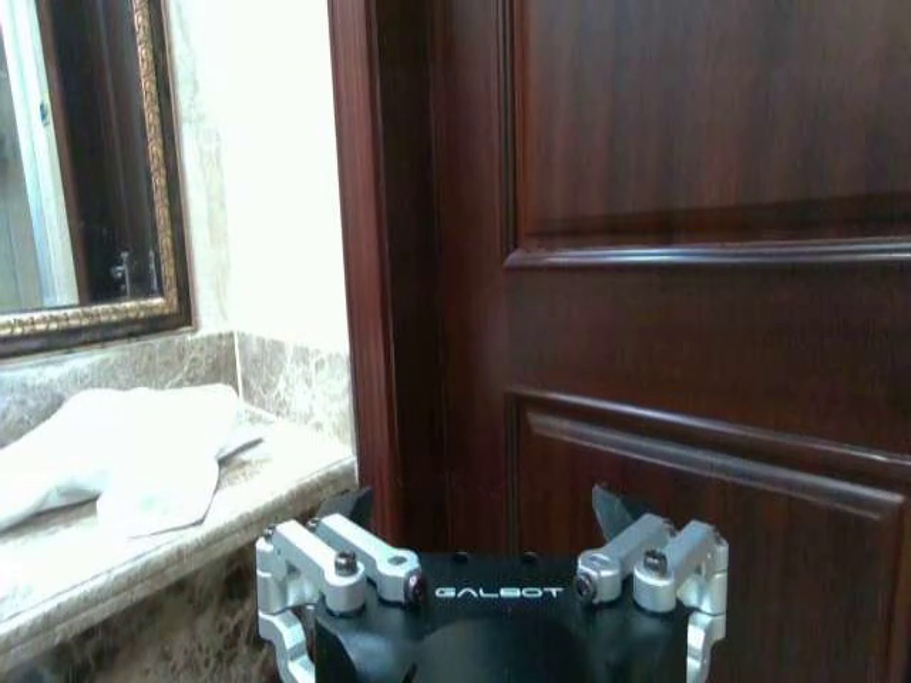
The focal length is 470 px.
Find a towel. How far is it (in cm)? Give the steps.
Pixel: (121, 454)
Endpoints: (133, 389), (139, 537)
Span in pixels = sqrt((139 - 133)^2 + (537 - 389)^2) = 148 px
Physical span: about 18.9 cm
Depth = focal length * physical span / span in pixels = 470 * 18.9 / 148 = 60.0 cm
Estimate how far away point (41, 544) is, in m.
0.530
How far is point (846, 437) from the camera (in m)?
0.424
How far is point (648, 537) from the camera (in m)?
0.142
